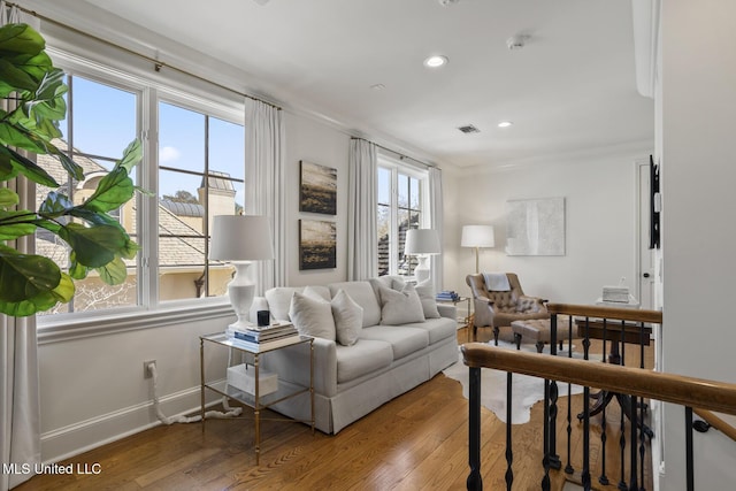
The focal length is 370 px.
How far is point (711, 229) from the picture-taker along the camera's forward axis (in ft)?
4.90

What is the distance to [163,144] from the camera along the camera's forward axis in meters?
2.81

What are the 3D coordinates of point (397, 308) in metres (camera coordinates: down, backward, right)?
(0.64, -3.78, 0.30)

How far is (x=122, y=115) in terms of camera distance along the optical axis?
2.58 metres

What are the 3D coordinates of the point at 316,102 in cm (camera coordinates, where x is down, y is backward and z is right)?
(-142, -374, -51)

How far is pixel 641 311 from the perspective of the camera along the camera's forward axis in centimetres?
205

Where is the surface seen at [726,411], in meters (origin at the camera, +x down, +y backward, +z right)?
(0.39, -0.88, 0.84)

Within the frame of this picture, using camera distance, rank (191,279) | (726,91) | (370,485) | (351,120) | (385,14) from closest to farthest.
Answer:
(726,91)
(370,485)
(385,14)
(191,279)
(351,120)

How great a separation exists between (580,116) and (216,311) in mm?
4232

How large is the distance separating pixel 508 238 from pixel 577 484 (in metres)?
4.53

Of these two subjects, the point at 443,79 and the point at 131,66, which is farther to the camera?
the point at 443,79

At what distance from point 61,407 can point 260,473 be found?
1252 mm

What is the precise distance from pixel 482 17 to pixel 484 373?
119 inches

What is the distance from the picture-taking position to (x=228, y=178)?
3.23m

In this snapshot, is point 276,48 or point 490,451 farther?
point 276,48

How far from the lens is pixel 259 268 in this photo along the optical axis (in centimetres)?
320

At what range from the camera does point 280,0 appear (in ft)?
7.32

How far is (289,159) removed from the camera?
359 centimetres

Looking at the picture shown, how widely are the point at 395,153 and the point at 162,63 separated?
3002 millimetres

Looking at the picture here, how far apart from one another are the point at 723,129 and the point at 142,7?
3069 millimetres

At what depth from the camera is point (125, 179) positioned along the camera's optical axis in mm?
623

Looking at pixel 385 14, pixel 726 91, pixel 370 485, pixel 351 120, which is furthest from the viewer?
pixel 351 120
